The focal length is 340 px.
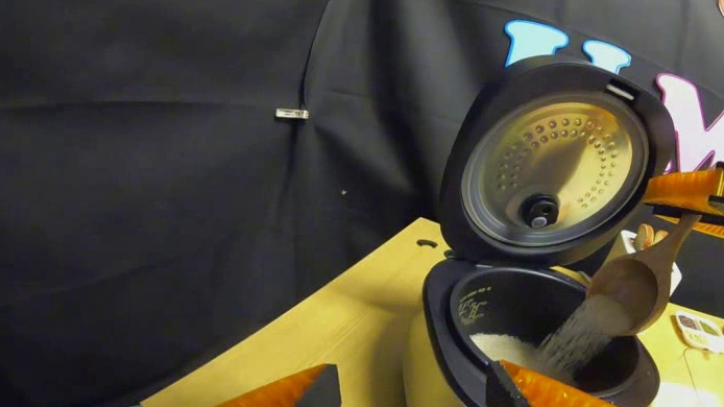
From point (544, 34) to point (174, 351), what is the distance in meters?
1.339

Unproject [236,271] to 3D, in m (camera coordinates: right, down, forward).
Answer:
(-0.359, 0.211, 0.877)

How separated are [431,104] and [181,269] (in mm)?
781

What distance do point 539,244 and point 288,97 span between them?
756mm

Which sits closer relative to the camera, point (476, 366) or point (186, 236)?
point (476, 366)

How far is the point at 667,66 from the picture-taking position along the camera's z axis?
1.676 feet

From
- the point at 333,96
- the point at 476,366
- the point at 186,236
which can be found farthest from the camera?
the point at 333,96

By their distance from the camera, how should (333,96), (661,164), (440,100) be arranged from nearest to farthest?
(661,164) < (440,100) < (333,96)

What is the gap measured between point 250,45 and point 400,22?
1.337ft

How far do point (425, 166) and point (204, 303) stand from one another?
72.4 cm

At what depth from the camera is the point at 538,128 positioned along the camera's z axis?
265 mm

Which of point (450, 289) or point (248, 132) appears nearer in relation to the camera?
point (450, 289)

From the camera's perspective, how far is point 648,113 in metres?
0.211

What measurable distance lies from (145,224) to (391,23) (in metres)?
0.837

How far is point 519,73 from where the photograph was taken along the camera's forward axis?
0.724 ft

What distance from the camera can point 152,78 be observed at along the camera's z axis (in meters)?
0.508

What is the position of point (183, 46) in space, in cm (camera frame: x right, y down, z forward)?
(-37.4, -35.4, 53.1)

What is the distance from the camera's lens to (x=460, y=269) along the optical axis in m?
0.335

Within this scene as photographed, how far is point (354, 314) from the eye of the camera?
466mm

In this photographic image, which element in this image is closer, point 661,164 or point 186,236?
point 661,164

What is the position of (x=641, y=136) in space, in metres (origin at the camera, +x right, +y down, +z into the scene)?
(0.268, -0.081, 0.236)

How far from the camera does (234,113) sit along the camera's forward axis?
721 millimetres

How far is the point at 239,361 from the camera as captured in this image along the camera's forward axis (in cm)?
33.3
